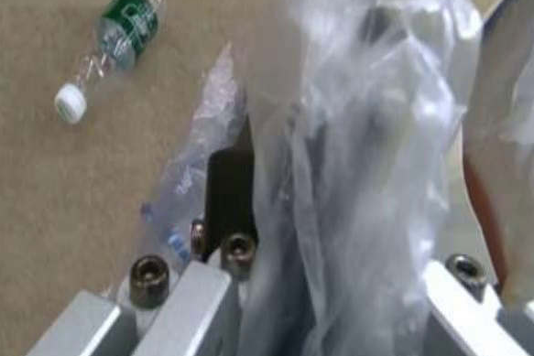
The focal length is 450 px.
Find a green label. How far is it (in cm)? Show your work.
Pixel: (131, 11)
Edge pixels: (122, 28), (151, 3)
Size in the image = √((151 − 122)² + (28 − 3)²) = 38 px
Physical size ≈ 4.6 cm
Depth = focal length × physical size ÷ size in the image = 450 × 4.6 ÷ 38 = 54.5 cm
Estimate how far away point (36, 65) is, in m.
0.51
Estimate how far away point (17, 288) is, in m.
0.43
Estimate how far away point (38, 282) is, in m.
0.44
